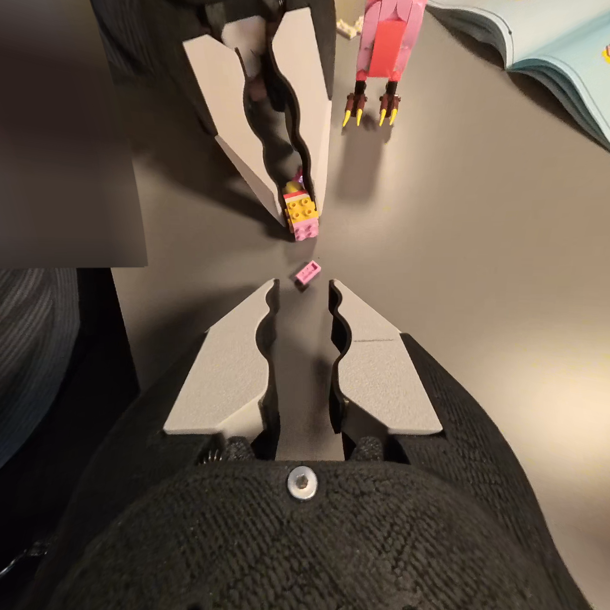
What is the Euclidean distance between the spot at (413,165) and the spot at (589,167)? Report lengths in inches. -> The distance is about 4.8 inches.
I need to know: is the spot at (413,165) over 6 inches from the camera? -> Yes
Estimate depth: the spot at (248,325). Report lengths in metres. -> I'd estimate 0.098 metres.
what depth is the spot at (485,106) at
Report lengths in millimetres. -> Estimated at 205 millimetres.
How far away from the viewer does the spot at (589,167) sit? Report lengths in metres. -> Maybe 0.182 metres.
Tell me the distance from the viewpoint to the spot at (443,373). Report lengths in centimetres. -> Roughly 7.8 centimetres from the viewpoint.
